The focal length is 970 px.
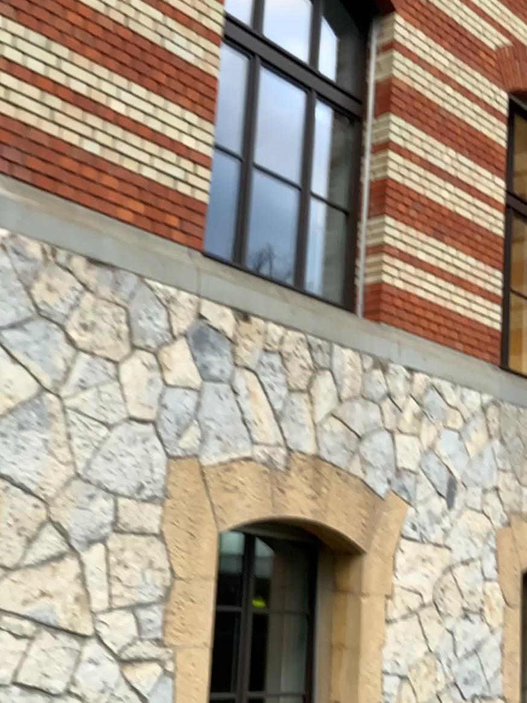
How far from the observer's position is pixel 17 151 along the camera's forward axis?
15.7ft

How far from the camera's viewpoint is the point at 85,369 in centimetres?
481

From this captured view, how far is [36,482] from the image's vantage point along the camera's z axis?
4.52 meters

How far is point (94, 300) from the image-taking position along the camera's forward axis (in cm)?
489

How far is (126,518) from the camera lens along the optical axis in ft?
15.9

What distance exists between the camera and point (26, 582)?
4436 millimetres

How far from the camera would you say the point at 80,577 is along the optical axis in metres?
4.64
